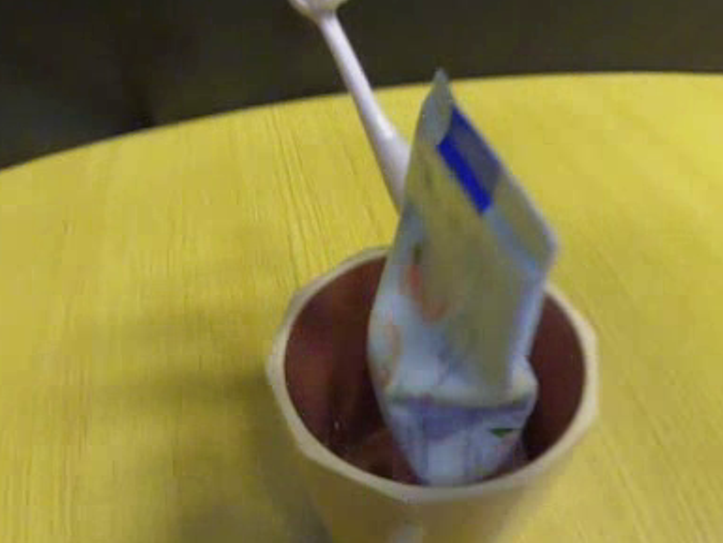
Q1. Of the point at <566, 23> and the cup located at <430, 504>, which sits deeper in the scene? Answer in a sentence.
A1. Of the point at <566, 23> and the cup located at <430, 504>, the one with the larger depth is the point at <566, 23>.

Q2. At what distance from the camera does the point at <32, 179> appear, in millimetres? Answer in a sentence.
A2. Along the camera's viewing axis, the point at <32, 179> is 378 mm out.

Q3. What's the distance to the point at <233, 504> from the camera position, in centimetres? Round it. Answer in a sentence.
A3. The range from the camera to the point at <233, 504> is 20 cm.

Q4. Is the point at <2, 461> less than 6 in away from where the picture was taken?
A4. Nope.

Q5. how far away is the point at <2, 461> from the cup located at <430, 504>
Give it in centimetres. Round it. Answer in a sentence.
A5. Between the cup located at <430, 504> and the point at <2, 461>, the distance is 21 cm.

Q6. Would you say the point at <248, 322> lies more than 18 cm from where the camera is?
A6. Yep.

